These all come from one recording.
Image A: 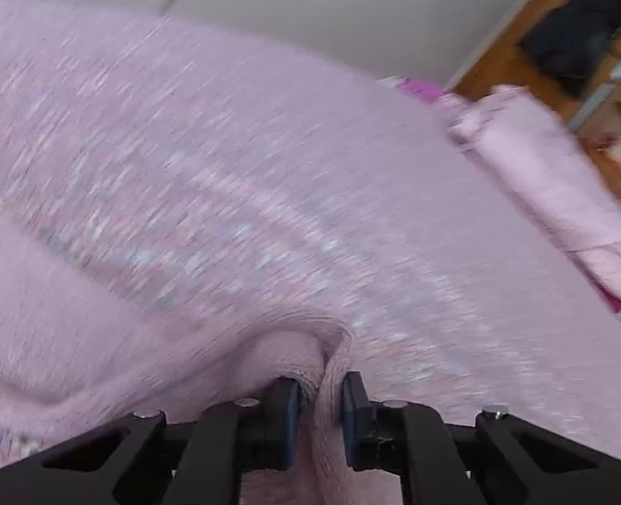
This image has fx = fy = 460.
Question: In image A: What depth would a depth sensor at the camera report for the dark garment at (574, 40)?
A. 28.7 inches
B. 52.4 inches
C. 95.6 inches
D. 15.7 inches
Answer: C.

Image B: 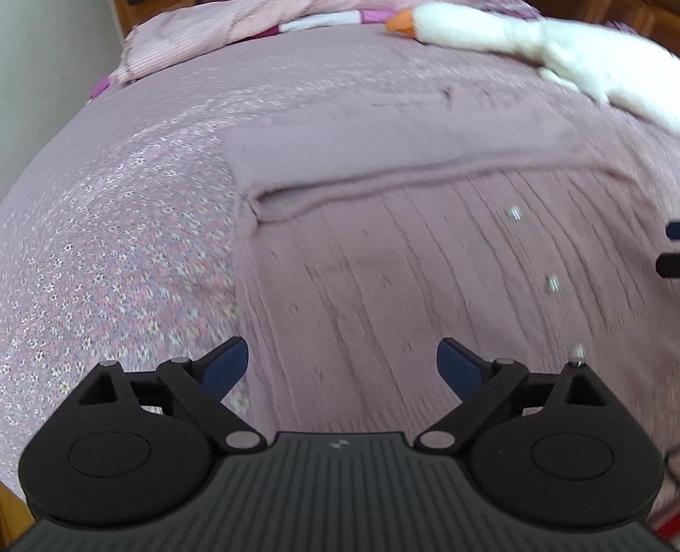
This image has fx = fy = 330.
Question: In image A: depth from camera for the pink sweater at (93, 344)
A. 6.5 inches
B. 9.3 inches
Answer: A.

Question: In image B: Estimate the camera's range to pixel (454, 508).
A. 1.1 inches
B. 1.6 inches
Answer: B.

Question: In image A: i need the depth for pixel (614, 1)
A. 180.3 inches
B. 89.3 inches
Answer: B.

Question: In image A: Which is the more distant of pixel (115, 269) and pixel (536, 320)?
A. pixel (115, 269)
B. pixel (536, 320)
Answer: B.

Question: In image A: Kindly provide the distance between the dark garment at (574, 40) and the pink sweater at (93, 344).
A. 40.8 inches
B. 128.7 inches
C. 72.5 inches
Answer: B.

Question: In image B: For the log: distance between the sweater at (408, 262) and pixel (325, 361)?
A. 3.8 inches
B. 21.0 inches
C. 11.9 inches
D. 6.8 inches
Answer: A.

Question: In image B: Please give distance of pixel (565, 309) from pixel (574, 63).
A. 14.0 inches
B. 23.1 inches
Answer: B.

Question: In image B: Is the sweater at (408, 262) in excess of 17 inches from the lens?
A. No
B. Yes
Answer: A.

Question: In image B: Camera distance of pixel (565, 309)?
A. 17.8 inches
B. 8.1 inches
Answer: B.

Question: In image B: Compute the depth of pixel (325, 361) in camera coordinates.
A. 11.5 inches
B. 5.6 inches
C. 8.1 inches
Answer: C.

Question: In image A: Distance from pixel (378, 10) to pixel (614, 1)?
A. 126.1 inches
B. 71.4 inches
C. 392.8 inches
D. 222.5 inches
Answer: B.

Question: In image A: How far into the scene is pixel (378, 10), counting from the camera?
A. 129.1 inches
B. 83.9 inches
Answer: B.

